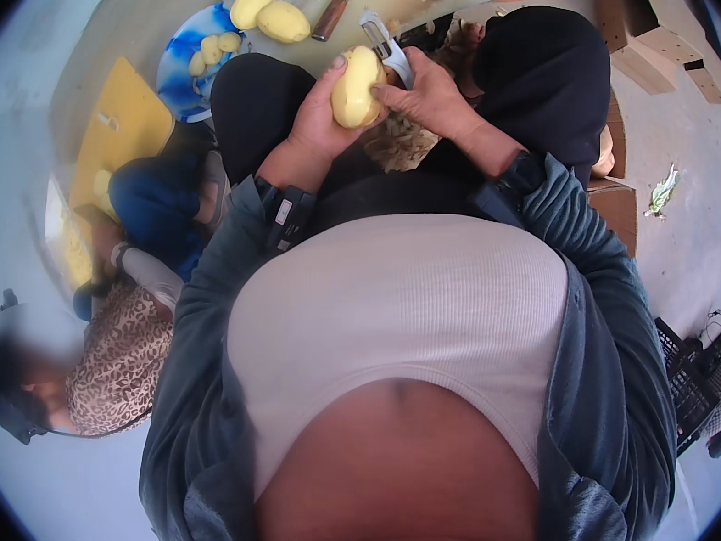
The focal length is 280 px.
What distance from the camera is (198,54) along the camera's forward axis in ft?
1.884

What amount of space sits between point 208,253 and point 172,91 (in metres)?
0.717

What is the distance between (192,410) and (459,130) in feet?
1.090

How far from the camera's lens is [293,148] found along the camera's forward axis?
28.3 cm

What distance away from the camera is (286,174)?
28.3 centimetres

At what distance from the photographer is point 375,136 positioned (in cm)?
61.1

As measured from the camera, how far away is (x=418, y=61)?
0.755 ft

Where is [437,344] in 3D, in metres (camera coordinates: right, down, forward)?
(0.041, 0.040, 0.142)

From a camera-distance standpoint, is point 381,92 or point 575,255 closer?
point 575,255

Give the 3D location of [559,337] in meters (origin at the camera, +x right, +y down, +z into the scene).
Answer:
(0.115, 0.040, 0.129)

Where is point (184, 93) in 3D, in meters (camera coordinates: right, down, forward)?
(-0.553, -0.544, 0.617)

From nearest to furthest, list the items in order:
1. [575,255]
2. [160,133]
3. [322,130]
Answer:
[575,255] < [322,130] < [160,133]

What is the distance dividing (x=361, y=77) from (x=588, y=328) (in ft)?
1.028

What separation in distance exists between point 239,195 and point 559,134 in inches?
13.49

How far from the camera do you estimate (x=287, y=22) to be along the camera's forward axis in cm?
31.5

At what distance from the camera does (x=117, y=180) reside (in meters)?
0.452

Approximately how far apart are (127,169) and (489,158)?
2.368 ft

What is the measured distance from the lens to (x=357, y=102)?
0.268 metres

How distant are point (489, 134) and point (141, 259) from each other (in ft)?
1.990

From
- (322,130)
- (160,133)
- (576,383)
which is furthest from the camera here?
(160,133)

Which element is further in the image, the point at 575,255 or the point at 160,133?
the point at 160,133

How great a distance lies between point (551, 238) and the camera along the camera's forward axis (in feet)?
0.742
